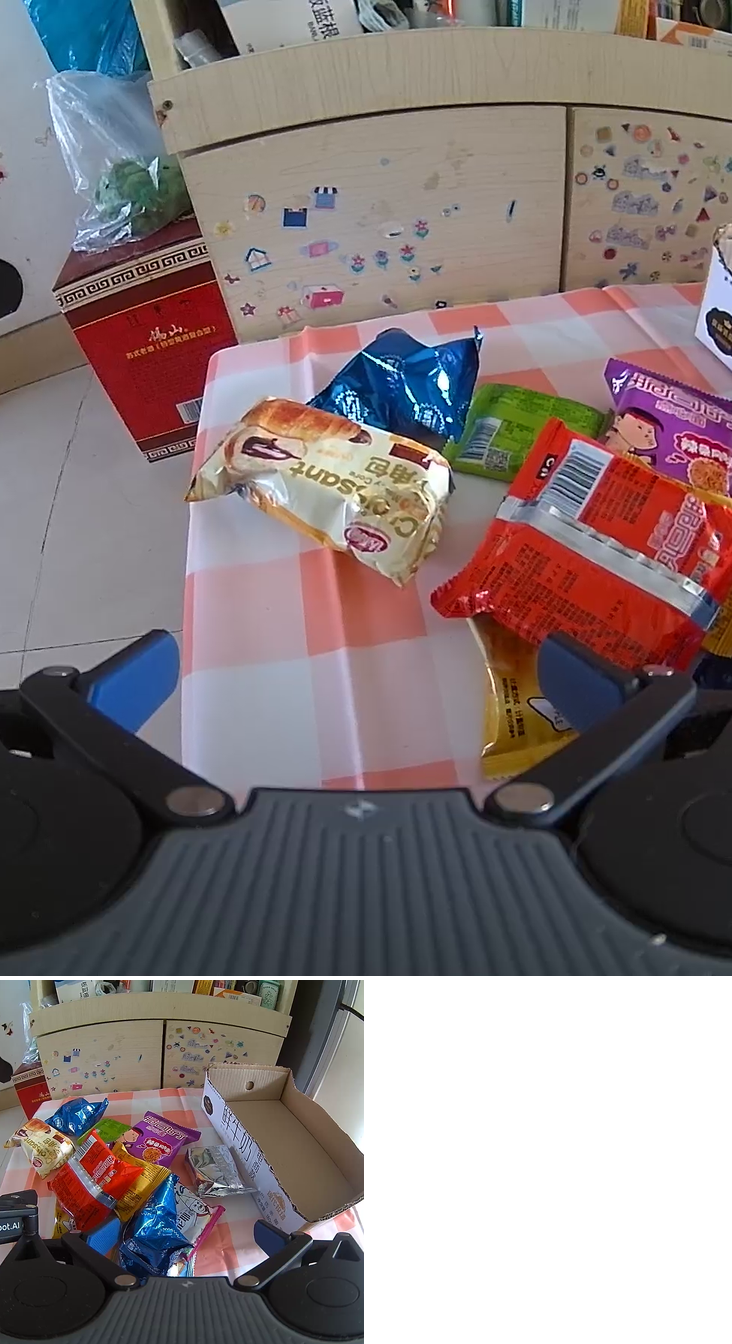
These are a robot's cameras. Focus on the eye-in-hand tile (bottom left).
- As seen in the photo, which lies farther from the camera: the silver foil packet at (216, 1170) or point (335, 1115)?
A: point (335, 1115)
B: the silver foil packet at (216, 1170)
- A
- Of point (263, 1077) and the tabletop at (229, 1240), which sits deeper in the scene?
A: the tabletop at (229, 1240)
B: point (263, 1077)
- B
- What's the depth of the purple noodle packet at (160, 1141) in this frame?
A: 26 centimetres
B: 5 centimetres
C: 9 centimetres
D: 15 centimetres
- A
- Taking depth into account, what's the distance between the purple noodle packet at (160, 1141) and the cardboard box at (291, 1137)?
A: 12 centimetres
B: 23 centimetres
- B
- Which is farther out, point (116, 1053) or point (227, 1298)?
A: point (227, 1298)
B: point (116, 1053)
- B
- Compute the norm of the vector from point (116, 1053) to the tabletop at (229, 1240).
A: 38 centimetres
B: 73 centimetres
C: 139 centimetres
D: 265 centimetres
- A
- distance the silver foil packet at (216, 1170) and point (233, 1030)
A: 18 centimetres
B: 31 centimetres
- B
